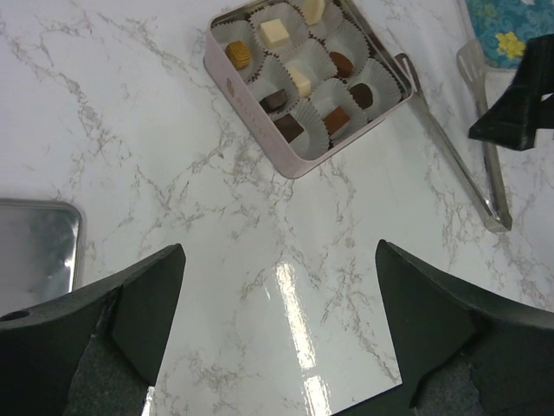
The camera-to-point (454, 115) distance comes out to 479 millimetres.
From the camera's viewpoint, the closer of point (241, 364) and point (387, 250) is point (387, 250).
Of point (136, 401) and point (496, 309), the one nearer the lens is point (496, 309).
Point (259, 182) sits 378 millimetres from the camera.
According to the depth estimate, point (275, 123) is 369 millimetres from the camera.
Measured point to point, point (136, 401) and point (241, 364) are 254 millimetres apart.
